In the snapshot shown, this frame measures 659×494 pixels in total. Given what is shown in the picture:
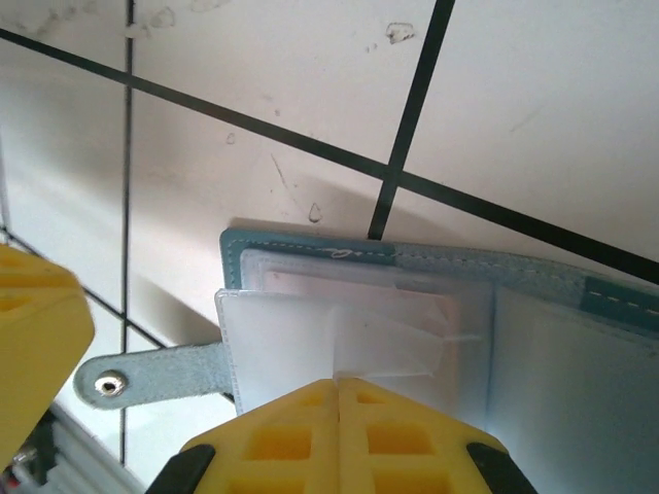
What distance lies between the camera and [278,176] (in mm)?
115

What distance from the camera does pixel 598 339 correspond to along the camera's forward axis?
81mm

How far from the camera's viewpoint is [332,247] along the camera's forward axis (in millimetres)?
110

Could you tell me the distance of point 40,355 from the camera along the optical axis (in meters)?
0.084

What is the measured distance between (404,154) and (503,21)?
32 mm

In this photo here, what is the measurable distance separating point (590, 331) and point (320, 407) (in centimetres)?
5.6

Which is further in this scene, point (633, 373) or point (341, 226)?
point (341, 226)

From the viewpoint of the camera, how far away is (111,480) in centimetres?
23.0

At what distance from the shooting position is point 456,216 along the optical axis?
92 millimetres

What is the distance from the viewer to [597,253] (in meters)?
0.080

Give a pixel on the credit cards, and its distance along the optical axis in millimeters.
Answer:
(360, 304), 106 millimeters

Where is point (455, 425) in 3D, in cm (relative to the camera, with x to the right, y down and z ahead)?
(2.1, 2.9, 6.8)

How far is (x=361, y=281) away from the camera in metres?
0.104

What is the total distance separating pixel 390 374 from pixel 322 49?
3.22 inches

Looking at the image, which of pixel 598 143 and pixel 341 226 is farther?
pixel 341 226

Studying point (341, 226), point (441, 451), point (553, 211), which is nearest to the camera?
point (441, 451)

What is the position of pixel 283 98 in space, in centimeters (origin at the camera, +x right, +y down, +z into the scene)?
(-1.2, -4.0, 10.7)

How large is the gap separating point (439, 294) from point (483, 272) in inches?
0.45
